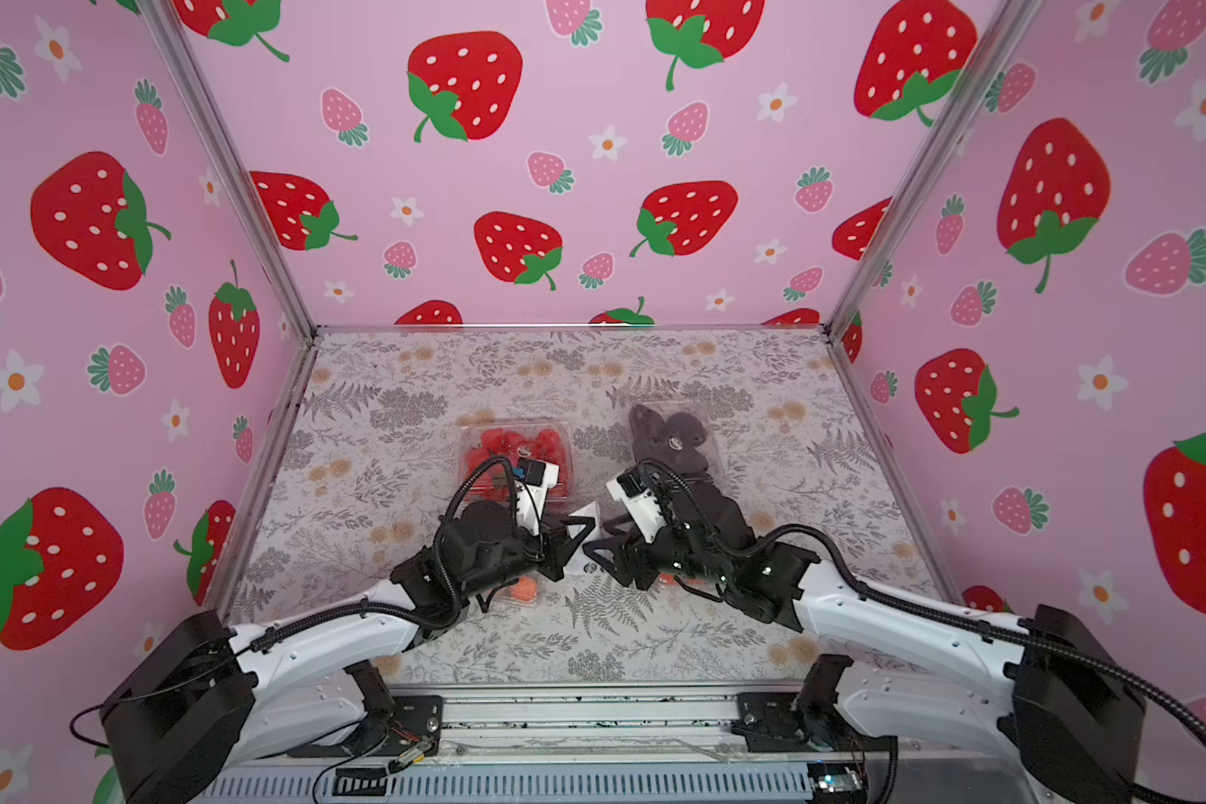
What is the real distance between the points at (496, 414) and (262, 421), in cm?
47.5
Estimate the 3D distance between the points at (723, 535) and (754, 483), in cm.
43.6
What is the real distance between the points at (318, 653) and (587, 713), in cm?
44.3
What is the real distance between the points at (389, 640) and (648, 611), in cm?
44.4
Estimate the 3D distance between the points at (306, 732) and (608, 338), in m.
0.893
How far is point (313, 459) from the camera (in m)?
1.033
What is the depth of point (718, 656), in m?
0.815
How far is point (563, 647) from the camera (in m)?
0.825
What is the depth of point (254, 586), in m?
0.880
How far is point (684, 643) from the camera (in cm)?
82.5
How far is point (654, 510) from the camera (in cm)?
70.5
